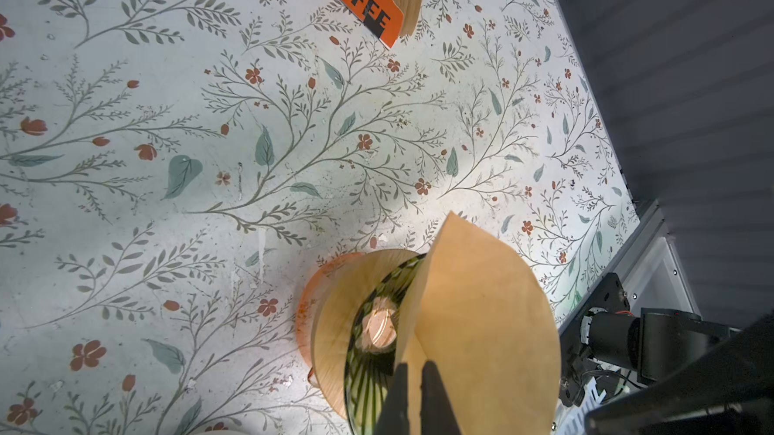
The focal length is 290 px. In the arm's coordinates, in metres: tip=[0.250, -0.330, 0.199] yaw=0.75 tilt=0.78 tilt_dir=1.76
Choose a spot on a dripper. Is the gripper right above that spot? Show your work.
Dripper: at (367, 385)
Spot straight below the gripper: (342, 331)
Offset right in the image ~ -0.001 m
Offset up in the image ~ -0.013 m
Image right, in the arm's axes = (cos(yaw), sin(yaw)) = (cos(0.75), sin(0.75)) = (0.732, 0.682)
Image up, in the arm's axes = (-sin(yaw), cos(yaw)) = (-0.682, 0.732)
Move = offset right * image right + offset up * image up = -0.001 * (0.732, 0.682) + (-0.013) * (-0.682, 0.732) = (0.008, -0.010) m
Goal = tip + move = (0.250, -0.330) + (0.008, -0.010) = (0.258, -0.340) m
Length of the move = sqrt(0.008**2 + (-0.010)**2) = 0.013 m
Lined up (within 0.02 m)? 0.013 < 0.02, so yes
